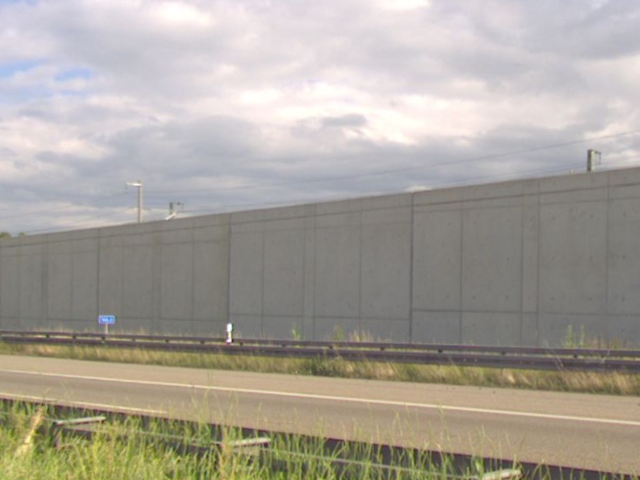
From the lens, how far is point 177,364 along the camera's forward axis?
3039 cm

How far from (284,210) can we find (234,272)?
391cm

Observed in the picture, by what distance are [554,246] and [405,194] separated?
6.58 meters

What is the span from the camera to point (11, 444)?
23.4ft

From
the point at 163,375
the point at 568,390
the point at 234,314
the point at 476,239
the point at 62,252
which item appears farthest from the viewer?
the point at 62,252

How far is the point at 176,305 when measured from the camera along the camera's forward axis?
41.2 metres

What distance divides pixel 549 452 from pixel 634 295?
54.6 ft

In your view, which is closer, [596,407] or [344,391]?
[596,407]

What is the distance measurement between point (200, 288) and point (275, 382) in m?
17.4

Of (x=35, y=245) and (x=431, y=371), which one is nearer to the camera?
(x=431, y=371)

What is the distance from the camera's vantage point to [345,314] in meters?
33.7

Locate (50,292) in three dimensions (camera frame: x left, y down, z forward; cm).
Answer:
(1381, 271, 4921)

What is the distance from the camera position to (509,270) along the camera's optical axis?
28.6 meters

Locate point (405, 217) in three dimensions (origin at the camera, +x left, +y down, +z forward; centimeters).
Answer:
(-304, -75, 3199)

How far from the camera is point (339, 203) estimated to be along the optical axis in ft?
112

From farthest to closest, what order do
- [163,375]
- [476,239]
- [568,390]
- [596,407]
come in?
1. [476,239]
2. [163,375]
3. [568,390]
4. [596,407]

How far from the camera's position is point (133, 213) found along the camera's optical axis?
8140 cm

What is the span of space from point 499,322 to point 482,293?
1166 millimetres

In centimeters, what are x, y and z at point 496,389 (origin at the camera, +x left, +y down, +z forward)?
(-415, 340, 2101)

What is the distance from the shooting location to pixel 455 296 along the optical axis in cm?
3016

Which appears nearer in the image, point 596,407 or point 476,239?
point 596,407

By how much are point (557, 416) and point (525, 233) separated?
568 inches

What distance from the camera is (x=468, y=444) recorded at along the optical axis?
36.3 feet
